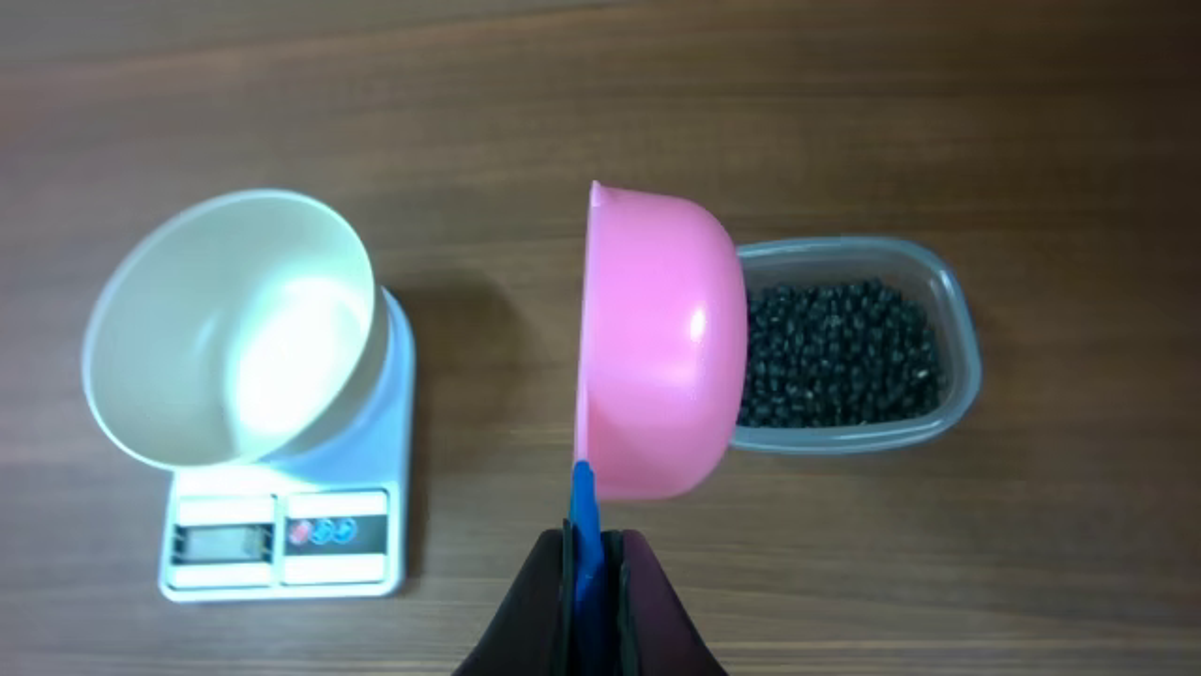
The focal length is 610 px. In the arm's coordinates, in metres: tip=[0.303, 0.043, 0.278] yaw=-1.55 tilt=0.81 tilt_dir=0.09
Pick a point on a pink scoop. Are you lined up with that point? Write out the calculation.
Pink scoop: at (648, 365)
Going straight down, the gripper lands at: (628, 574)
Gap right in the image: about 0.010 m
Gap up in the image: about 0.033 m
Image right, in the arm's axes = (cos(yaw), sin(yaw)) = (cos(-1.55), sin(-1.55)) = (0.021, -1.000)
Image up, in the arm's axes = (-sin(yaw), cos(yaw)) = (1.000, 0.021)
Move = gap right * image right + gap up * image up = 0.010 * (0.021, -1.000) + 0.033 * (1.000, 0.021) = (0.033, -0.009) m
New position = tip + move = (0.303, 0.043) + (0.033, -0.009) = (0.336, 0.034) m
Length of the move = sqrt(0.033^2 + (-0.009)^2) = 0.034 m
Lined up (within 0.02 m)? 0.034 >= 0.02, so no
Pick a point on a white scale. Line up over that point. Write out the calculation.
White scale: at (286, 526)
Going straight down, the gripper lands at: (628, 574)
Gap right in the image: about -0.211 m
Gap up in the image: about 0.025 m
Image right, in the arm's axes = (cos(yaw), sin(yaw)) = (cos(-1.55), sin(-1.55)) = (0.021, -1.000)
Image up, in the arm's axes = (-sin(yaw), cos(yaw)) = (1.000, 0.021)
Move = gap right * image right + gap up * image up = -0.211 * (0.021, -1.000) + 0.025 * (1.000, 0.021) = (0.021, 0.212) m
New position = tip + move = (0.303, 0.043) + (0.021, 0.212) = (0.324, 0.255) m
Length of the move = sqrt(0.021^2 + 0.212^2) = 0.213 m
Lined up before moving (within 0.02 m)? 0.213 >= 0.02, so no
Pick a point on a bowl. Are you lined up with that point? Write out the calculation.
Bowl: at (815, 261)
Going straight down, the gripper lands at: (628, 574)
Gap right in the image: about 0.115 m
Gap up in the image: about 0.173 m
Image right, in the arm's axes = (cos(yaw), sin(yaw)) = (cos(-1.55), sin(-1.55)) = (0.021, -1.000)
Image up, in the arm's axes = (-sin(yaw), cos(yaw)) = (1.000, 0.021)
Move = gap right * image right + gap up * image up = 0.115 * (0.021, -1.000) + 0.173 * (1.000, 0.021) = (0.175, -0.111) m
New position = tip + move = (0.303, 0.043) + (0.175, -0.111) = (0.478, -0.068) m
Length of the move = sqrt(0.175^2 + (-0.111)^2) = 0.207 m
Lined up (within 0.02 m)? 0.207 >= 0.02, so no
